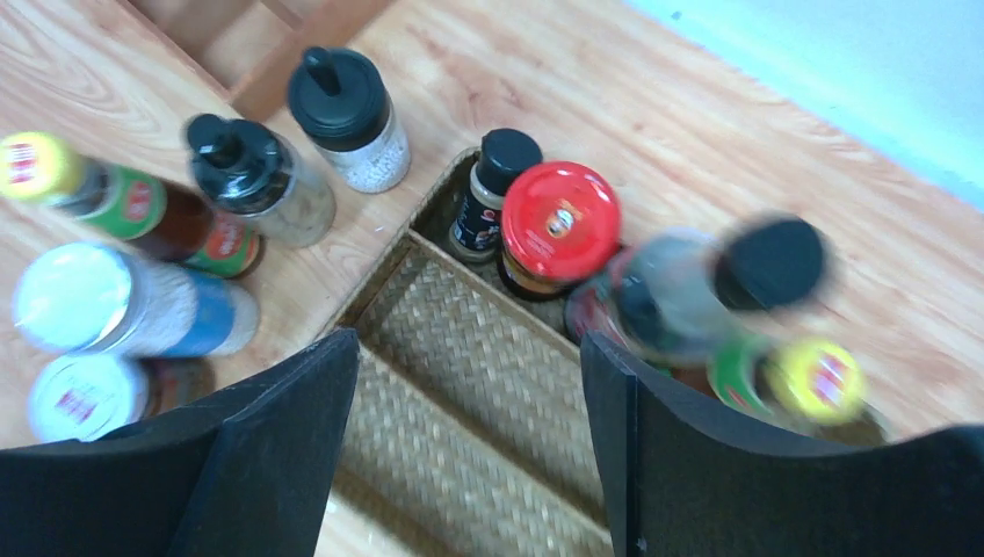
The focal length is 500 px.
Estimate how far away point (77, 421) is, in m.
0.29
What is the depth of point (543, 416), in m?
0.39
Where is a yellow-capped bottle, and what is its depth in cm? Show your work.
Pixel: (121, 200)
Endpoints: (114, 237), (140, 172)
Apparent span = sqrt((140 - 114)^2 + (237 - 172)^2) = 70 px
Actual span ≈ 3.8 cm
Distance = focal length * actual span / apparent span = 500 * 3.8 / 70 = 27.1 cm
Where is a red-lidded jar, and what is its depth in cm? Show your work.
Pixel: (562, 211)
Endpoints: (503, 227), (617, 237)
Apparent span = sqrt((617 - 503)^2 + (237 - 227)^2) = 114 px
Actual span ≈ 6.3 cm
Distance = focal length * actual span / apparent span = 500 * 6.3 / 114 = 27.6 cm
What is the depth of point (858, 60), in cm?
38.5
